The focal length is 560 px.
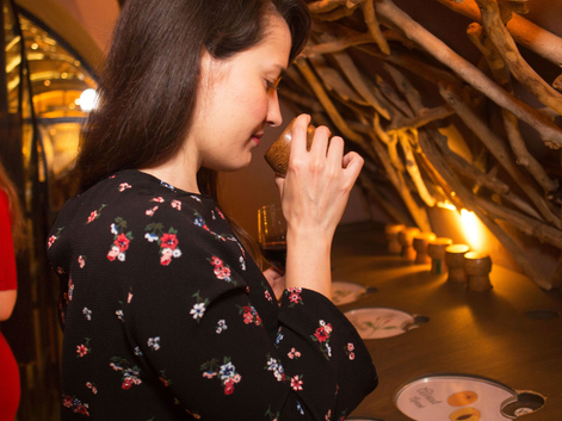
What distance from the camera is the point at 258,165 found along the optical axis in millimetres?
3058

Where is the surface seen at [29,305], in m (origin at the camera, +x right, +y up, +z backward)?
(-0.92, -0.35, -2.00)

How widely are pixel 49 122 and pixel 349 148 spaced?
2.52 meters

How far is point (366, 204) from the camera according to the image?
10.7 feet

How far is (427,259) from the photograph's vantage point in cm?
233

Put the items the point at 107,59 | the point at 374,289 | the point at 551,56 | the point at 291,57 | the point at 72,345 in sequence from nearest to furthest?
the point at 72,345, the point at 107,59, the point at 291,57, the point at 551,56, the point at 374,289

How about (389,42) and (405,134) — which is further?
(405,134)

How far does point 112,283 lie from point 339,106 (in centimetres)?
209

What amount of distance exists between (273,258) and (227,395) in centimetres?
59

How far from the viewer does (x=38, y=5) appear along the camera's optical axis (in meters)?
2.93

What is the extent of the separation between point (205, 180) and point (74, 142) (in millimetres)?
3203

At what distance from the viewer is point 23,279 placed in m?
1.95

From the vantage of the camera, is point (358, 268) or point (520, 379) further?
point (358, 268)

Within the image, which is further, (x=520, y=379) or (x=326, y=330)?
(x=520, y=379)

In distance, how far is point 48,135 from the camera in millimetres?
4207

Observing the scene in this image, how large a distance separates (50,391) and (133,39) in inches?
109

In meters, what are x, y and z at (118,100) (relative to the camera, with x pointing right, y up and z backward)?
(-0.20, 0.14, -0.68)

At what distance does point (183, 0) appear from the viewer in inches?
25.1

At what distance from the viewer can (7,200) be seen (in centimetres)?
131

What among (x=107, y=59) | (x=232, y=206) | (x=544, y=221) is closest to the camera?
(x=107, y=59)

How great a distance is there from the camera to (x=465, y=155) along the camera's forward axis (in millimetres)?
2026

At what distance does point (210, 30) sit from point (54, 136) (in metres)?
3.93

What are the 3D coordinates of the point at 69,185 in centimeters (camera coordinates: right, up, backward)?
(-33, 4, -85)
